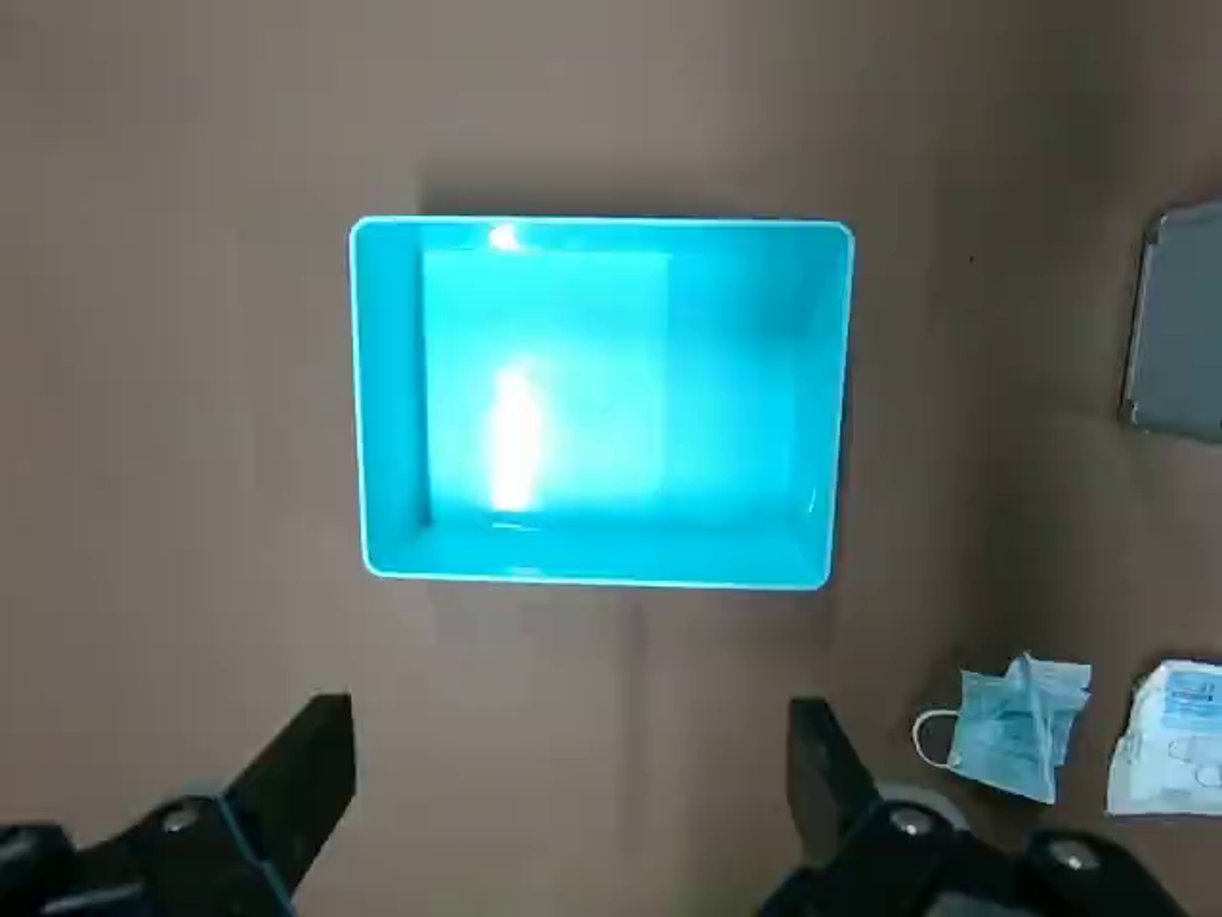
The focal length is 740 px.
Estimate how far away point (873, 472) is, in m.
0.59
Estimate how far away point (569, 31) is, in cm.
53.5
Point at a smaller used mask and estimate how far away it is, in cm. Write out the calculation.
Position in the image: (1016, 717)
Edge pixels: (978, 780), (1018, 658)
Size in pixels = √((1018 - 978)² + (780 - 658)²) = 128 px
Actual size ≈ 10.8 cm
Distance = focal length · actual size / size in pixels = 740 · 10.8 / 128 = 62.4 cm
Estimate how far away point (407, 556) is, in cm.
54.1
